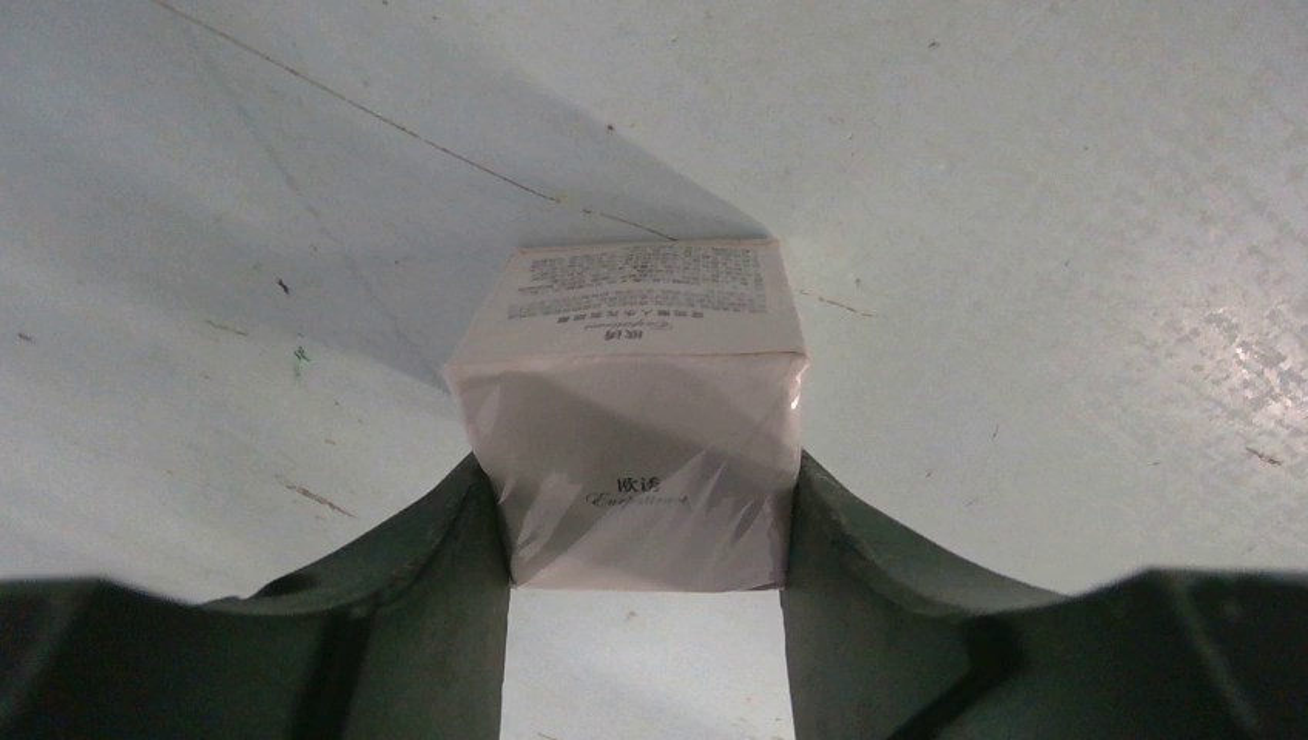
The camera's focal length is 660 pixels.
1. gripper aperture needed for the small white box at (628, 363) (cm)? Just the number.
5.5
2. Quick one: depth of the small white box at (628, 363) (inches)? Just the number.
4.1
